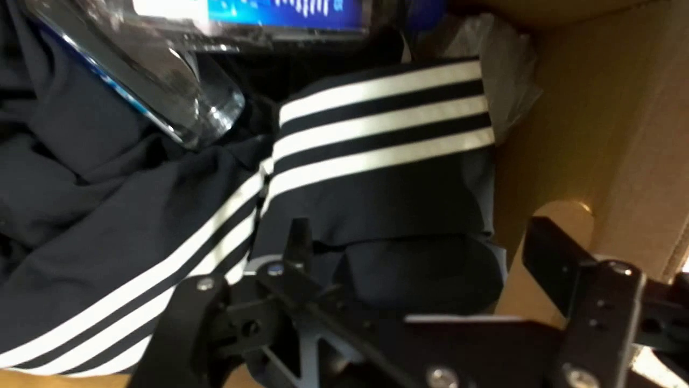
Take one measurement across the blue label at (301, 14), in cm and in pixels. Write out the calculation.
True size ≈ 7.3 cm
Opposite edges: (209, 14), (361, 14)
Apparent size = 361 - 209 = 152 px
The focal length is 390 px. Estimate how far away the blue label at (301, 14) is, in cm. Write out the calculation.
Depth = focal length × true size / apparent size = 390 × 7.3 / 152 = 18.7 cm
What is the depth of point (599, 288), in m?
0.102
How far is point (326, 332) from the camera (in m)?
0.087
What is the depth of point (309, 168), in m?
0.224
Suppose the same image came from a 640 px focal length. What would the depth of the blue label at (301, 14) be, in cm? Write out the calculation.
Depth = focal length × true size / apparent size = 640 × 7.3 / 152 = 30.7 cm
